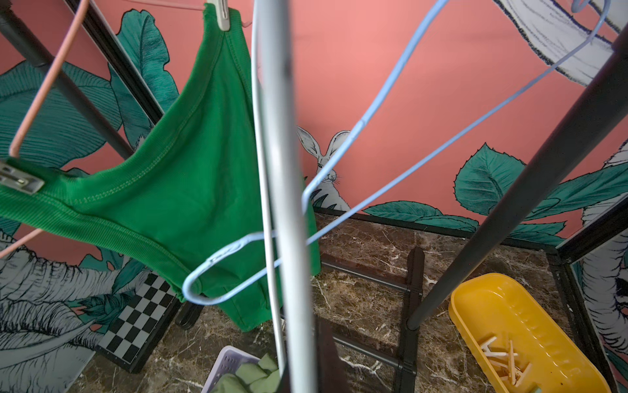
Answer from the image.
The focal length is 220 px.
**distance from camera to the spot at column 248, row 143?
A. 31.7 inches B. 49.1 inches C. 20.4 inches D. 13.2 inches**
D. 13.2 inches

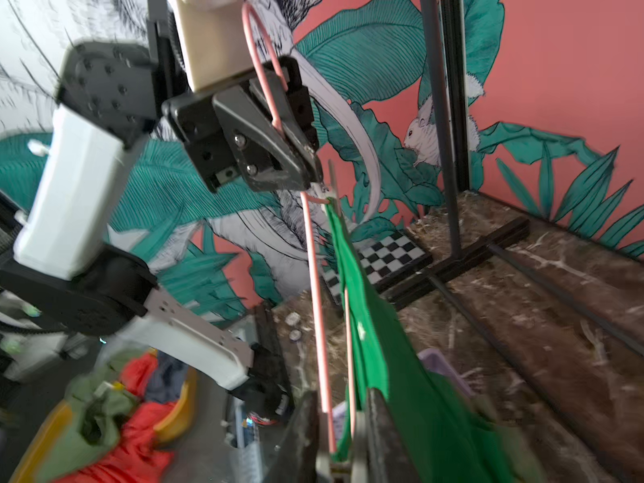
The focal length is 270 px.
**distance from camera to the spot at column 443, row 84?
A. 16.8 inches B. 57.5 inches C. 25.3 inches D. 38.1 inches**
A. 16.8 inches

